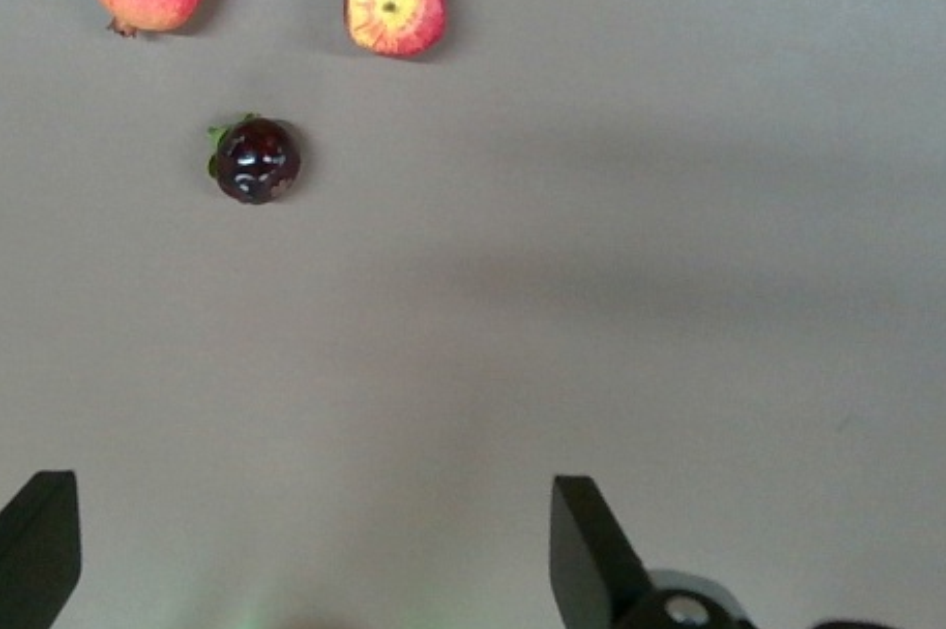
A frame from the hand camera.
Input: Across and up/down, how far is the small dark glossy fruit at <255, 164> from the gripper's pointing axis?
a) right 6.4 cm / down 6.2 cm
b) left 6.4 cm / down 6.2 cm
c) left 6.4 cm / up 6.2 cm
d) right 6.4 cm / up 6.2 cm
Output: c
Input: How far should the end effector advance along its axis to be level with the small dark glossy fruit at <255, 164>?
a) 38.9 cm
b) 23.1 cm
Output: a
